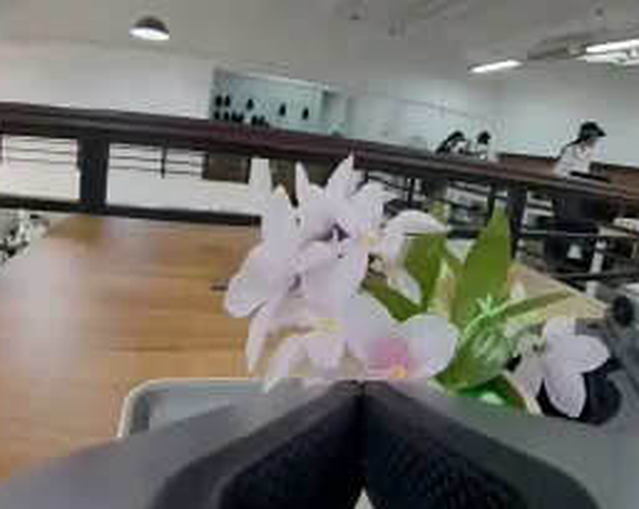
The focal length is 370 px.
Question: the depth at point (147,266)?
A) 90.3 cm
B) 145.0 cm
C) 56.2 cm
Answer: C

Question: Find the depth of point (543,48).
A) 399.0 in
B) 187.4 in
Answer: B

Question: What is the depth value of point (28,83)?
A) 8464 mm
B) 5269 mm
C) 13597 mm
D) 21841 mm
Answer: B

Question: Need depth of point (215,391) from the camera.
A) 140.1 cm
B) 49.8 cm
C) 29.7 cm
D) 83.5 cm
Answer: C

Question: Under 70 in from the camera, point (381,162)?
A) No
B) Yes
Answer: B

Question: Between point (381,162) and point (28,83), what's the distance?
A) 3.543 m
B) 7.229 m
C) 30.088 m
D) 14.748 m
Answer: B

